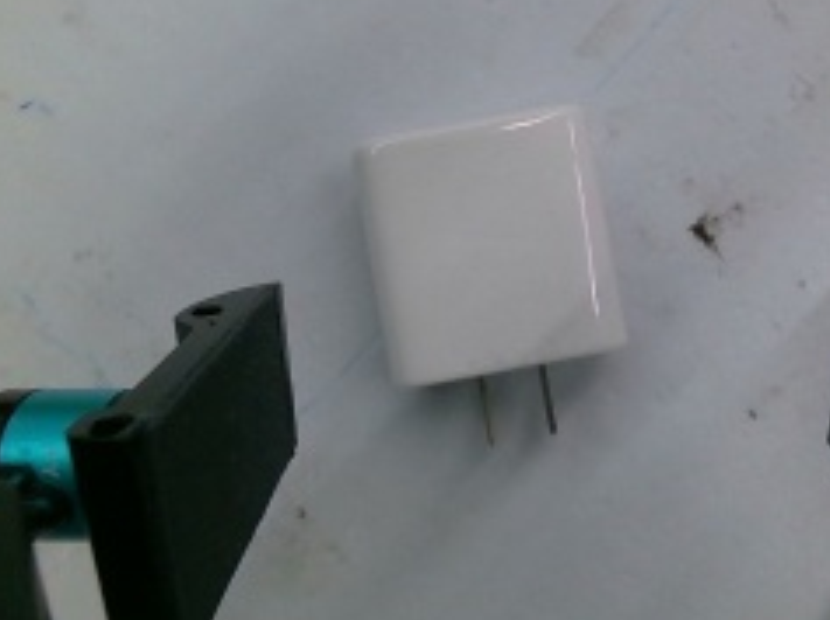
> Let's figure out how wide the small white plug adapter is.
~0.04 m.
